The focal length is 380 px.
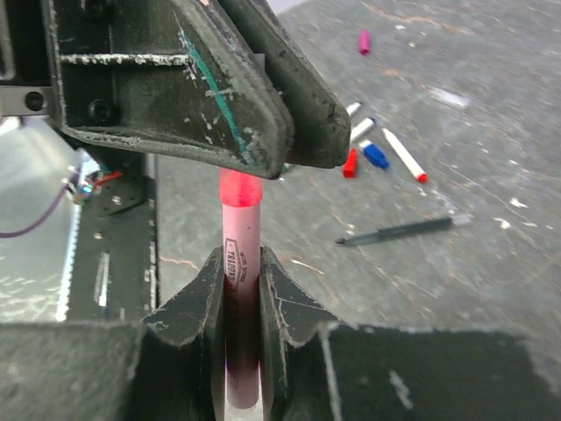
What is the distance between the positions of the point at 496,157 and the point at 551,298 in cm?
14.1

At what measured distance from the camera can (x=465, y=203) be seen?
35.8 centimetres

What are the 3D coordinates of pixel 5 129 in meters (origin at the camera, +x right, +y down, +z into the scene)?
(-0.566, -0.167, 0.729)

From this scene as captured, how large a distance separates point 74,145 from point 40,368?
0.530 m

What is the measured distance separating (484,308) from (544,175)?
0.455 feet

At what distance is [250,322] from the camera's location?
0.393ft

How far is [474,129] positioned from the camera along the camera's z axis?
402 millimetres

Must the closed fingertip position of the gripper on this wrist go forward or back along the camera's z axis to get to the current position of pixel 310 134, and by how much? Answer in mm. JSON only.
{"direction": "back", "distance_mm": 57}

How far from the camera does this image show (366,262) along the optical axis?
352 mm

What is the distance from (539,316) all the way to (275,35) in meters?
0.300

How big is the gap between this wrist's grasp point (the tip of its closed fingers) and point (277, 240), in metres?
0.245

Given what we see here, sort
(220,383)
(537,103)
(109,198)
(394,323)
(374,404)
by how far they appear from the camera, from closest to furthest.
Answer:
(374,404)
(220,383)
(394,323)
(537,103)
(109,198)

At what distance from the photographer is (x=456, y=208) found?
1.174 ft

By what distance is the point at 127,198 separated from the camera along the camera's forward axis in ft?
1.583

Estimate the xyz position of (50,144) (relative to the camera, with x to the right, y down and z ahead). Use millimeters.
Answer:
(-411, -118, 641)

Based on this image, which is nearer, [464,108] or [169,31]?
[169,31]

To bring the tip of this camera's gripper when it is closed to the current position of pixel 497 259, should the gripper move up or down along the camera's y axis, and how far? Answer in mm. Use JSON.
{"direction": "down", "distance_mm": 22}

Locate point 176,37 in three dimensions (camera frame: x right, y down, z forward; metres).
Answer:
(-0.026, -0.043, 0.092)

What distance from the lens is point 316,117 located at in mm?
91

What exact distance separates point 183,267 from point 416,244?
23.7 cm

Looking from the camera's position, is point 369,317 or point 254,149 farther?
point 369,317

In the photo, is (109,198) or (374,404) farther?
(109,198)

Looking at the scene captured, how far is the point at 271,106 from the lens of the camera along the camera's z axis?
7.9 cm

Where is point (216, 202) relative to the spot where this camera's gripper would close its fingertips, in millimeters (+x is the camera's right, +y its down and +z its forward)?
(-63, -27, 300)

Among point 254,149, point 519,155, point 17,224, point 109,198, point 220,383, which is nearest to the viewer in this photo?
point 254,149

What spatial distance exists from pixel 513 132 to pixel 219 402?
39.7cm

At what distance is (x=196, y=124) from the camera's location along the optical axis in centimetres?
9.4
